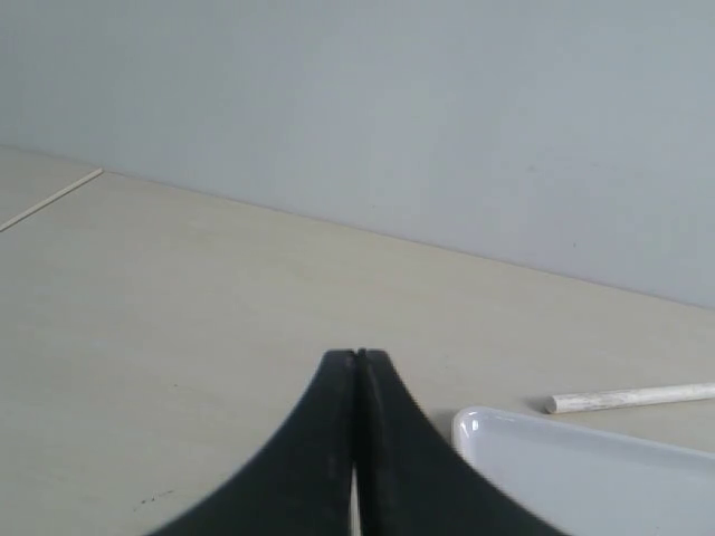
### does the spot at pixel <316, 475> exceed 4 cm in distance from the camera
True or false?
true

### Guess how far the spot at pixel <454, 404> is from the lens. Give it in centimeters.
It's 43.6 cm away.

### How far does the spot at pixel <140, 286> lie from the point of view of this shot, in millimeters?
The camera is 497 mm from the spot at pixel <140, 286>.

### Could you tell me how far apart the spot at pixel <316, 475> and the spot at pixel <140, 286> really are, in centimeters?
Best guess: 46.6 cm.

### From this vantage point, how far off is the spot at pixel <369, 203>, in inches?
26.7 in or so.

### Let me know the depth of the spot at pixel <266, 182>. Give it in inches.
Looks like 27.0 in.

